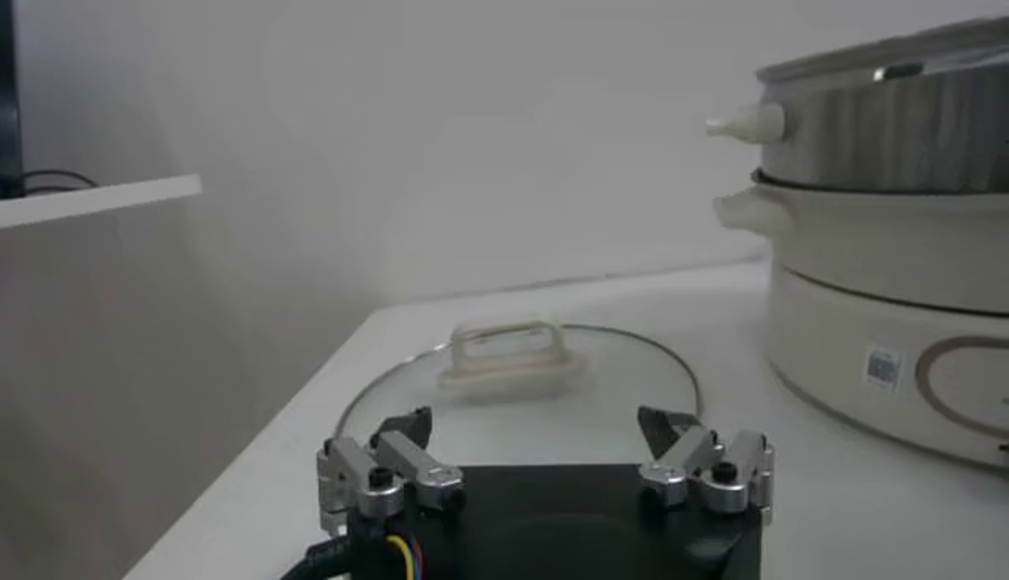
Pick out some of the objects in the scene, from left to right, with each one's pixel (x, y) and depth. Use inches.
white shelf: [59, 205], 14.4 in
glass lid: [525, 391], 17.2 in
white electric cooker: [880, 188], 10.3 in
metal steamer pot: [924, 112], 9.4 in

